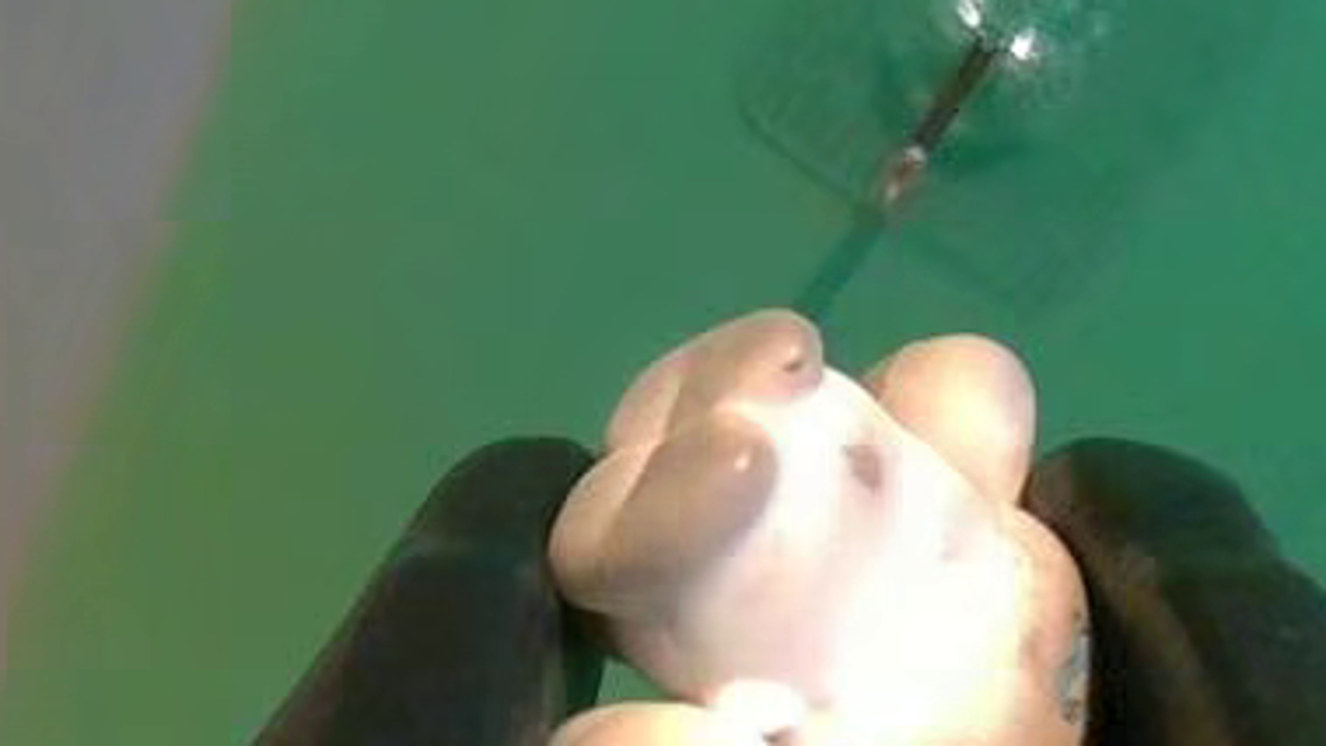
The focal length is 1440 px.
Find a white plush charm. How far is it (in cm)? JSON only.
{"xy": [799, 544], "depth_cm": 7.6}
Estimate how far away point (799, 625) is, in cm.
7.6
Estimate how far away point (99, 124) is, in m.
0.231
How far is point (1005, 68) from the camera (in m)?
0.181
